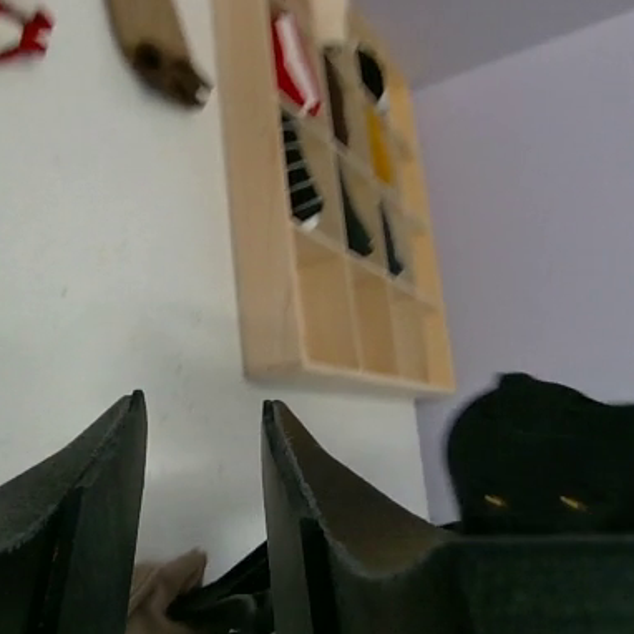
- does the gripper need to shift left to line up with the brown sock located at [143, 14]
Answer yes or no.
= Yes
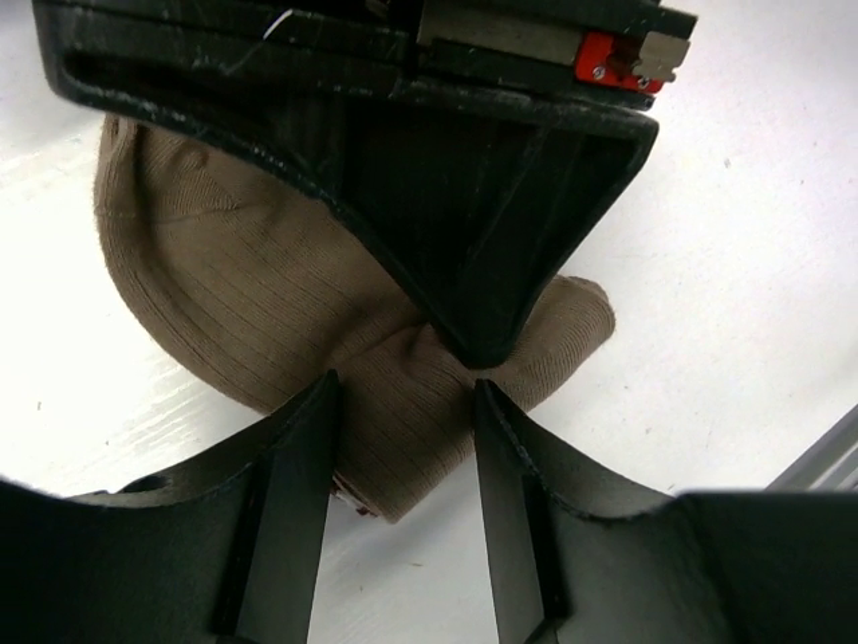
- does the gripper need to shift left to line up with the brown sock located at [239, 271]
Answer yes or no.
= Yes
